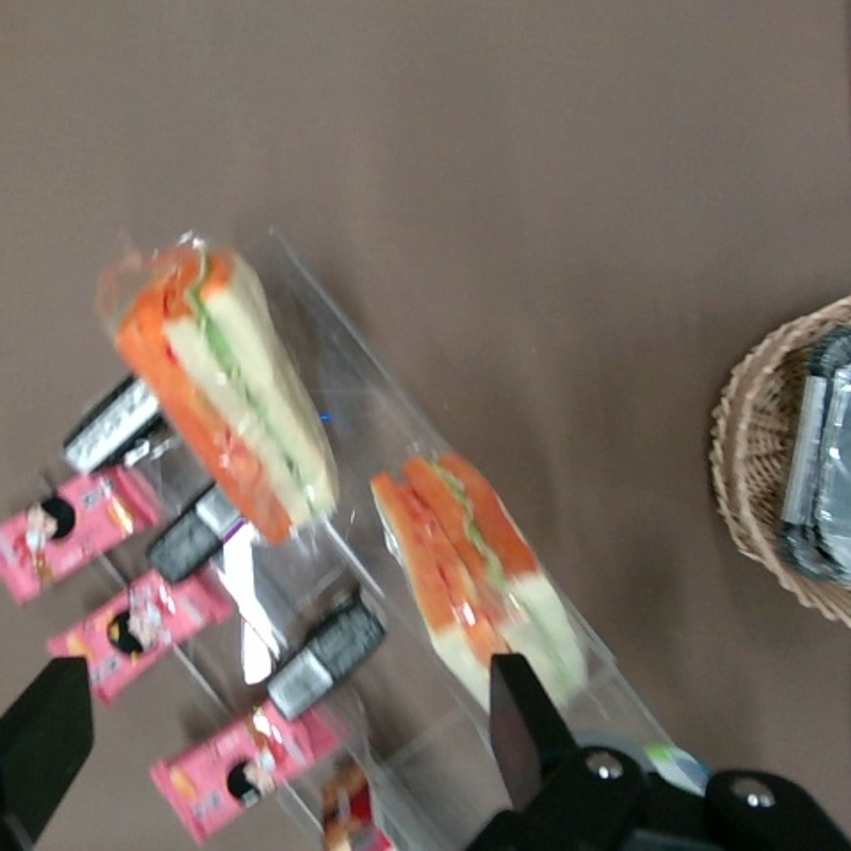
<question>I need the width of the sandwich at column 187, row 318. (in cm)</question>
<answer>5.3 centimeters.</answer>
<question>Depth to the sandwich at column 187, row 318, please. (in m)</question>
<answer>0.245 meters.</answer>
